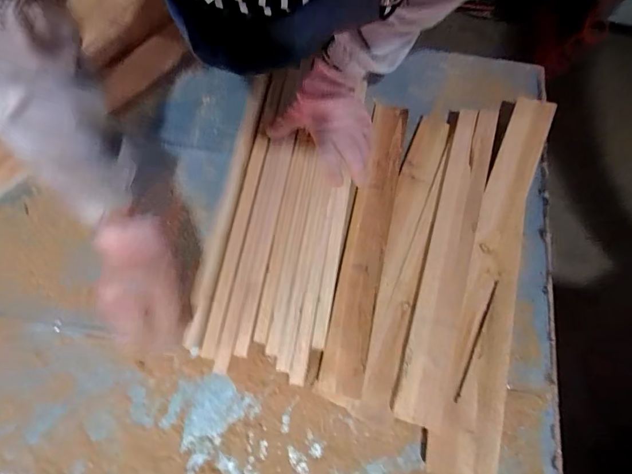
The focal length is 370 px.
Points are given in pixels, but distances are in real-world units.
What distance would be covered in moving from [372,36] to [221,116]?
29.7cm

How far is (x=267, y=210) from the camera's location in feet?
1.791

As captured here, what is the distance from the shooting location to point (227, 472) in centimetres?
49.2

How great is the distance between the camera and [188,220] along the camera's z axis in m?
0.595

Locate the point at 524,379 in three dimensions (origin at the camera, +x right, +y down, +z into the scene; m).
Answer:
(0.310, 0.212, 0.545)

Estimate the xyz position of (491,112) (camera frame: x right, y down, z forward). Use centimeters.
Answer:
(29.4, -20.8, 61.4)

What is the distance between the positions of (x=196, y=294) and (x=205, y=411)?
0.545ft

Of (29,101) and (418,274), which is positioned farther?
(418,274)

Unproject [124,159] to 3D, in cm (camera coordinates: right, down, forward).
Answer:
(-23.4, -9.5, 44.9)

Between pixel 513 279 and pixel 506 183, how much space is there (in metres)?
0.152

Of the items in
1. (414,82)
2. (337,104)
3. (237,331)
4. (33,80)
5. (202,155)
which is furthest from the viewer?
(414,82)

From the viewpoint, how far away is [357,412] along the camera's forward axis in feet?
1.634

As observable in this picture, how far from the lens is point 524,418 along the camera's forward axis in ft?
1.708

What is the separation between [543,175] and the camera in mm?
673

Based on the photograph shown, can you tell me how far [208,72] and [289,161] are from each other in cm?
26.2

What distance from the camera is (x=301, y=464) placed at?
0.497 meters

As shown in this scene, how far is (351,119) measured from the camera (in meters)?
0.566

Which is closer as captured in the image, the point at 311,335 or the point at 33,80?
the point at 33,80

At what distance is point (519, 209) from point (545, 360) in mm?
233

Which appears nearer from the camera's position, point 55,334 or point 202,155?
point 55,334

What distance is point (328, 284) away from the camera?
20.25 inches

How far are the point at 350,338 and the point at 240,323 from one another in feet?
0.497

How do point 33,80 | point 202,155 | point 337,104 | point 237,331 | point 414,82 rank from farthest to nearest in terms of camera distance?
1. point 414,82
2. point 202,155
3. point 337,104
4. point 237,331
5. point 33,80
